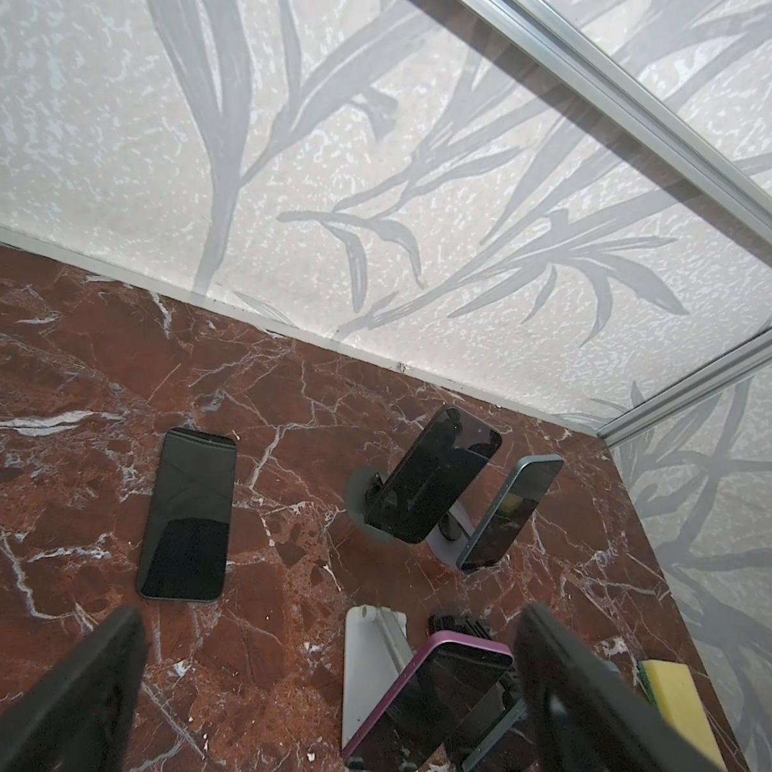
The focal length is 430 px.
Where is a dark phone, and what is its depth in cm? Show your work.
Location: (181, 572)
Endpoints: (150, 510), (229, 524)
Size in the image = sqrt((229 - 150)^2 + (524 - 510)^2) = 80 px
True size: about 7.0 cm
Distance from the camera = focal length * true size / size in the image = 430 * 7.0 / 80 = 37.6 cm
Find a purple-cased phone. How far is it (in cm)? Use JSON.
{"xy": [451, 673], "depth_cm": 30.2}
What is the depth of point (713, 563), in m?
0.687
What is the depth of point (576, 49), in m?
0.353
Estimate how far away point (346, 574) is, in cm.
44.3
